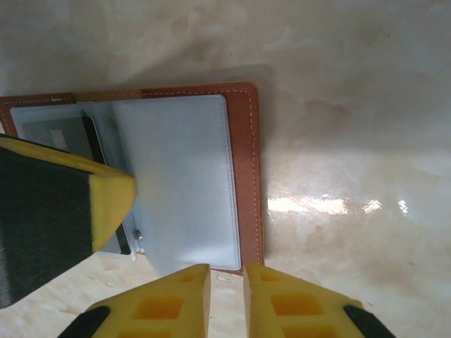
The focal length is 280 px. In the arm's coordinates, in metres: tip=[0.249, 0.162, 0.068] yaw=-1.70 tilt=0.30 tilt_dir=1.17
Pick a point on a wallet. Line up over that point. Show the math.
Wallet: pixel (187, 141)
Spot straight below the gripper: (256, 205)
Offset right in the picture ≈ -0.035 m
Offset up in the picture ≈ 0.032 m
Picture right, in the arm's axes = (cos(yaw), sin(yaw)) = (cos(-1.70), sin(-1.70)) = (-0.129, -0.992)
Picture up, in the arm's axes = (-sin(yaw), cos(yaw)) = (0.992, -0.129)
Move = offset right * picture right + offset up * picture up = -0.035 * (-0.129, -0.992) + 0.032 * (0.992, -0.129) = (0.036, 0.031) m
Goal = tip + move = (0.249, 0.162) + (0.036, 0.031) = (0.285, 0.193) m
Length of the move = sqrt(0.036^2 + 0.031^2) = 0.048 m
Lined up before moving (within 0.02 m)? 0.048 >= 0.02, so no
